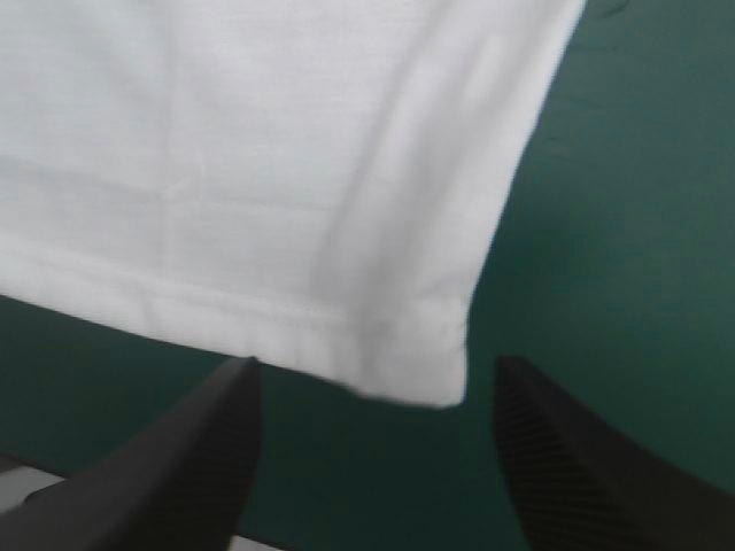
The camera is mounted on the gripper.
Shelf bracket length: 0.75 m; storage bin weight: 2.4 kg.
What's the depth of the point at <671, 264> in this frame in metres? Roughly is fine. 0.17
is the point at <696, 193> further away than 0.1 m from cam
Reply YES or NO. YES
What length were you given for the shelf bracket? 0.75 m
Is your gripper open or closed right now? My gripper is open, with a gap between its two dark fingers.
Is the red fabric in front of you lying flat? The fabric in front of you is white, not red, and it lies mostly flat.
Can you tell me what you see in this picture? A piece of white fabric lies on a dark green surface, with two blurry dark gripper fingers at the bottom of the view.
